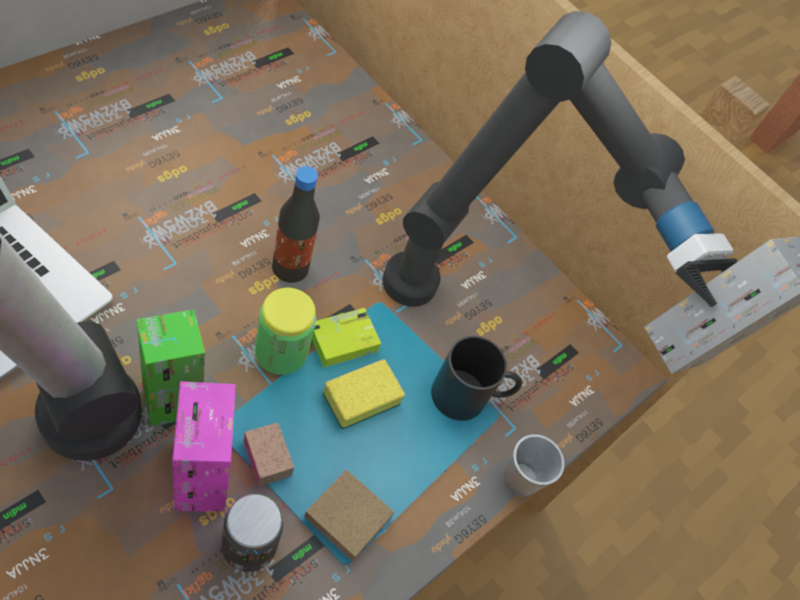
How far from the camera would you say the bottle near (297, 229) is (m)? Roughly 1.24 meters.
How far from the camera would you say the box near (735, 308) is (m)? Roughly 1.02 meters.
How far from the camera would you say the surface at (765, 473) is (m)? Roughly 2.23 meters.
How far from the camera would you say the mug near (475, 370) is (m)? Roughly 1.31 meters.
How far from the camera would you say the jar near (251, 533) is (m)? Roughly 1.03 meters.
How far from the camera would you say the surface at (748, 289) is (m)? Roughly 1.00 meters.
